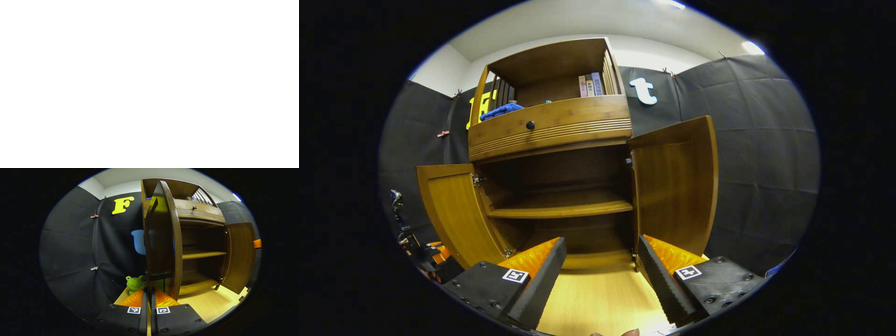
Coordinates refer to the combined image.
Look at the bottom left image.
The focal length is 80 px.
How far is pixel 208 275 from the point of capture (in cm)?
53.7

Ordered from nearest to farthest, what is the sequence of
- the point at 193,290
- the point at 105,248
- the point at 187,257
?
1. the point at 187,257
2. the point at 193,290
3. the point at 105,248

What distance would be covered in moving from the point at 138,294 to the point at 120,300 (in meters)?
0.54

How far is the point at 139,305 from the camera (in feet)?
0.24

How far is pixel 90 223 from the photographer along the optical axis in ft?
2.03

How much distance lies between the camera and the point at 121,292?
91.0cm

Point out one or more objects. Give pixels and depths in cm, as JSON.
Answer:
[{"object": "green frog toy", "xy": [135, 283], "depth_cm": 50.1}]

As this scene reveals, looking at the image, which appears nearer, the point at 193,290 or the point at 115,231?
the point at 193,290

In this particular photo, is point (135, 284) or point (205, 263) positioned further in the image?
point (205, 263)

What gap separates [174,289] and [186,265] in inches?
28.18

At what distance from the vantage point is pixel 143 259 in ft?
2.76

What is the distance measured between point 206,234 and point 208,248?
0.16m

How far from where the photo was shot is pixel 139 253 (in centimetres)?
82.7

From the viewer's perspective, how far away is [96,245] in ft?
2.39

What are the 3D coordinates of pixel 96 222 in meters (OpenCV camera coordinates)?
(-0.671, -0.443, 0.698)

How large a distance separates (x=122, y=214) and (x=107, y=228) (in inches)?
10.45

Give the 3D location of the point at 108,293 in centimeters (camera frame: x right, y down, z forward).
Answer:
(-59.0, 66.1, 81.9)

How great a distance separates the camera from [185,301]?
397mm
